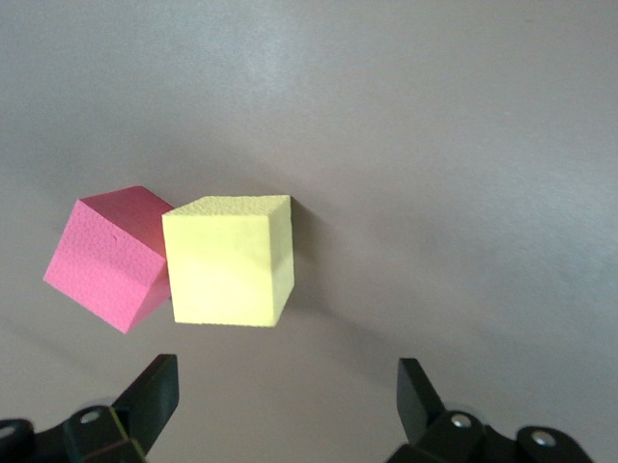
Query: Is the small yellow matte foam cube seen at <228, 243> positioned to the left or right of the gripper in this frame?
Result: Left
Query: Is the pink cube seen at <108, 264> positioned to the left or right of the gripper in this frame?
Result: Left
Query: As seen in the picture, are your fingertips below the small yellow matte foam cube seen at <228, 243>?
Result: Yes
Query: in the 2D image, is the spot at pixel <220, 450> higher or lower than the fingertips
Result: Lower
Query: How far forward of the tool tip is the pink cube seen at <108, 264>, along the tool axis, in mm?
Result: 52 millimeters
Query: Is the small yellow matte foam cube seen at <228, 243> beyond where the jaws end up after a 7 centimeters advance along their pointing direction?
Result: No
